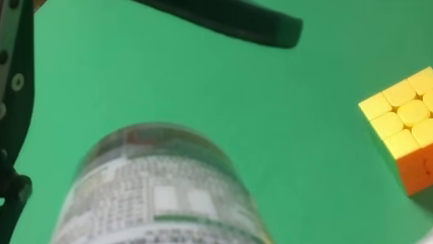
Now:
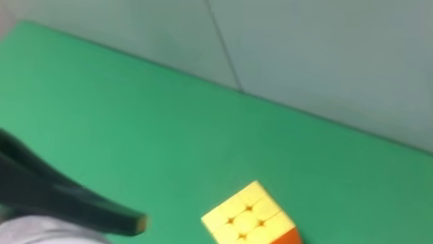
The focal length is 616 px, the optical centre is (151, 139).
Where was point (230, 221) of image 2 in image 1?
[394, 109]
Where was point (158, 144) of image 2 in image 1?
[311, 23]
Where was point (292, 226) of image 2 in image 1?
out of view
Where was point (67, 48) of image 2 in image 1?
out of view
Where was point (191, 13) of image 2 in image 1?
out of view
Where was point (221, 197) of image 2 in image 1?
[381, 85]
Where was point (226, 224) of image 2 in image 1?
[389, 112]
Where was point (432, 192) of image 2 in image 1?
out of view
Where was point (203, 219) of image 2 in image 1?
[360, 105]
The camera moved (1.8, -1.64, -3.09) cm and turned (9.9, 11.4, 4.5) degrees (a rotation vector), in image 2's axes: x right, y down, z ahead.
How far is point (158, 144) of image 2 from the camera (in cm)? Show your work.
Same point in image 1: (311, 23)
Lens distortion: small
With the camera's turn undone = (311, 23) rotated by (-9.9, -11.4, -4.5) degrees = (178, 126)
Disparity in x = 178 - 158 = 20 px
Pixels from centre = 178 - 151 = 27 px
Depth = (focal length * move right - pixels from centre * move ahead) / disparity = (616 * 1.8 - 27 * (-3.09)) / 20 = (1108.8 - (-83.43)) / 20 = 1192.23 / 20 = 59.6 cm
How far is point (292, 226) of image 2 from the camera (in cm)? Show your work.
Same point in image 1: out of view, so can't triangulate
Depth by eye ≈ 44.0 cm
